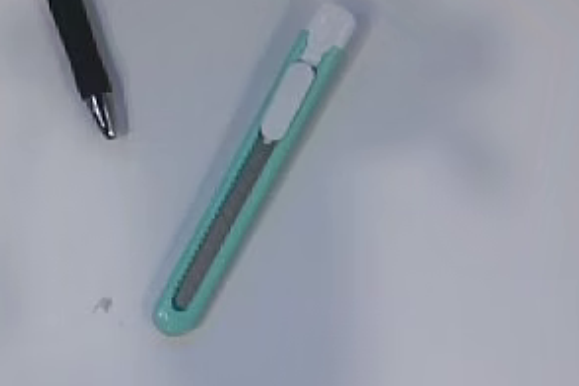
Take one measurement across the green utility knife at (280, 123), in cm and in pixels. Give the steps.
Actual size ≈ 12.7 cm
Edge pixels: (169, 333), (342, 8)
Size in pixels = √((342 − 169)² + (333 − 8)²) = 368 px
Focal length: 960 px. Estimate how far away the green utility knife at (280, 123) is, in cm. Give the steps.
Distance = focal length × actual size / size in pixels = 960 × 12.7 / 368 = 33.1 cm
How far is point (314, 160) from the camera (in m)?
0.339
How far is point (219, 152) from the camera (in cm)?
34.3
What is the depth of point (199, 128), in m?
0.344
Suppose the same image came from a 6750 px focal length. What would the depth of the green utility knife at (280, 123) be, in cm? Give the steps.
Distance = focal length × actual size / size in pixels = 6750 × 12.7 / 368 = 232.9 cm
